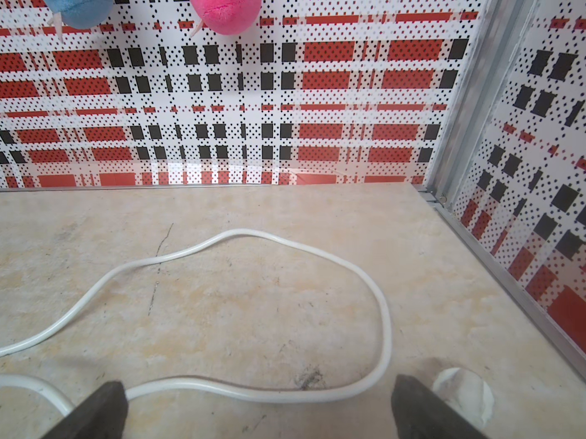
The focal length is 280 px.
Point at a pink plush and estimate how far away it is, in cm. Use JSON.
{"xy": [226, 21], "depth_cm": 28.6}
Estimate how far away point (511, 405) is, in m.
0.195
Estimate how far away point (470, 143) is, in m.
0.408
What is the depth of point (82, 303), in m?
0.254
